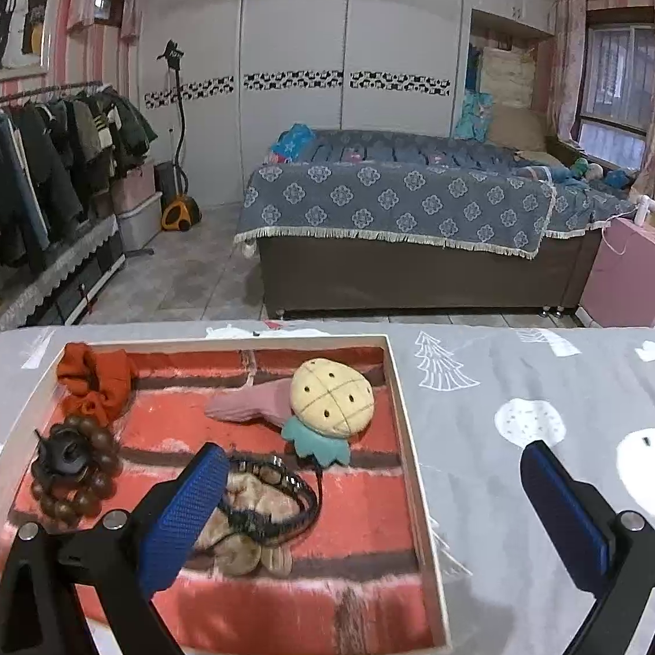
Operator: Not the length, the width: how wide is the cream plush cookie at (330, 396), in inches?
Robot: 2.4 in.
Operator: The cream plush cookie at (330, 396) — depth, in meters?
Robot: 0.239 m.
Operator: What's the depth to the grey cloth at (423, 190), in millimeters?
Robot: 1312 mm.
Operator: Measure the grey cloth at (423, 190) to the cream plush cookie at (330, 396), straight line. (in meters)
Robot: 1.276 m.
